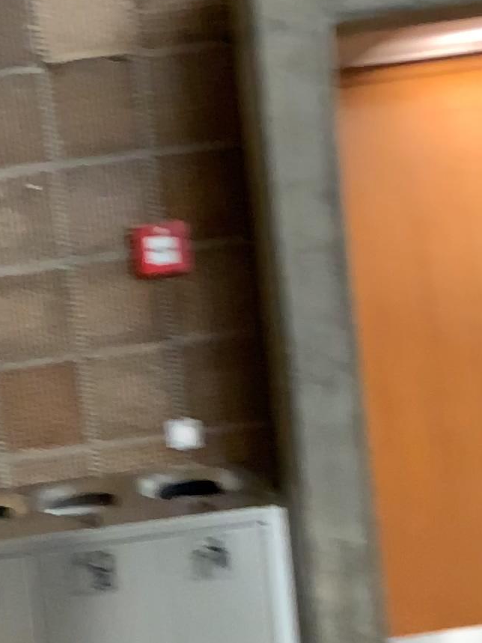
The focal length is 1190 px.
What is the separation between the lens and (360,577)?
3.03 m

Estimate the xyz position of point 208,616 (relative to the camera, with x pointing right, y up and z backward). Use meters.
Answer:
(-0.07, -0.68, -2.69)

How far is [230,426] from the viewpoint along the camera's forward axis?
128 inches

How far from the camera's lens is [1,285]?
3148 mm

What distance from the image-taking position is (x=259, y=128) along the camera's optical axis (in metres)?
2.90

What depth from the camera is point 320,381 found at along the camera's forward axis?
295cm

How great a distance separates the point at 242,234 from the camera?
3.24m

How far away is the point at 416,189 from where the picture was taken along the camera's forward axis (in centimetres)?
405

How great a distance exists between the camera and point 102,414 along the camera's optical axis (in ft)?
10.6

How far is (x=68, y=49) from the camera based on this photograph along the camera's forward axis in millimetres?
3139
